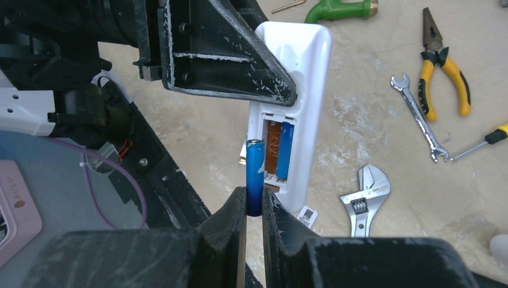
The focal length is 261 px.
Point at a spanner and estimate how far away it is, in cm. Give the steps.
Position in the image: (419, 117)
Edge pixels: (399, 80), (439, 155)
Size in the image = sqrt((439 - 399)^2 + (155 - 80)^2) = 85 px
Actual size: about 11.6 cm
Depth = focal length * actual size / size in the image = 261 * 11.6 / 85 = 35.6 cm
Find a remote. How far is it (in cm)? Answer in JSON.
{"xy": [308, 72], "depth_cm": 15.2}
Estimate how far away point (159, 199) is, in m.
0.451
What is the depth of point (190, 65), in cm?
17.2
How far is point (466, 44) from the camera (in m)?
0.354
